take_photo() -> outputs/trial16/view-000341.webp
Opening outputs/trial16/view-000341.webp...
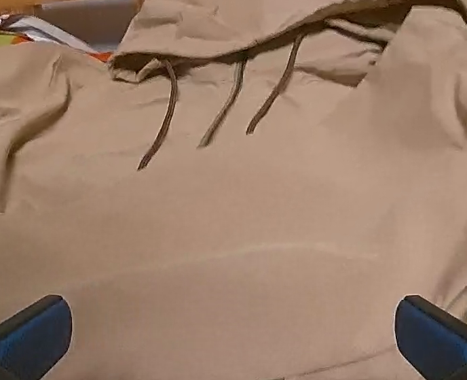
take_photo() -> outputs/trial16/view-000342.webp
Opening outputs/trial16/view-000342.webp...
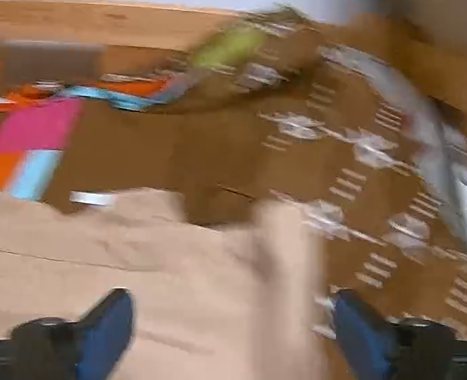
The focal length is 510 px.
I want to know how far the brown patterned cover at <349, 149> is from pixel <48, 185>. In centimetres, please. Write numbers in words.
twenty-six centimetres
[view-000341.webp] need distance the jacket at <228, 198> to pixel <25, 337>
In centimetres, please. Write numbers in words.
twenty centimetres
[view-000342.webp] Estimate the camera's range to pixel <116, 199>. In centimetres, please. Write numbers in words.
thirty-seven centimetres
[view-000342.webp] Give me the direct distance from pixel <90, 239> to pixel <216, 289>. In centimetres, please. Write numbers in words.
ten centimetres
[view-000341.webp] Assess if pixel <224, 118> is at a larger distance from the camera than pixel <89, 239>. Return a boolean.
true
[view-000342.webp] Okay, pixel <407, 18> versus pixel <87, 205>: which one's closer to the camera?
pixel <87, 205>
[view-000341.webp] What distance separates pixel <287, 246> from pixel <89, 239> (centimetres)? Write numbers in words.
twelve centimetres
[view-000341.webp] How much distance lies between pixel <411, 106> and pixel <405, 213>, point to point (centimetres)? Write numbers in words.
eight centimetres
